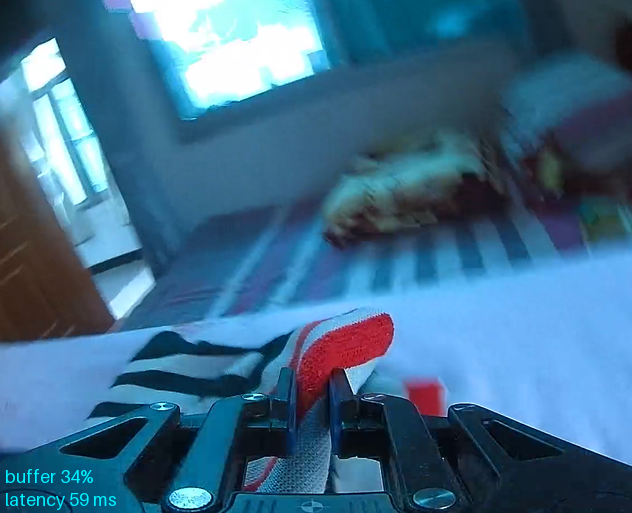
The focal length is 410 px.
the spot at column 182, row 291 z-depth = 1.2 meters
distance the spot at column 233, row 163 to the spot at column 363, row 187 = 0.8 meters
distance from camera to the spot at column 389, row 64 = 1.5 meters
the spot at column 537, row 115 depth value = 1.0 meters
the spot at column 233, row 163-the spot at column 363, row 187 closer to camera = the spot at column 363, row 187
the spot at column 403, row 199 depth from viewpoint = 1.1 meters
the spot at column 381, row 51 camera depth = 1.6 meters
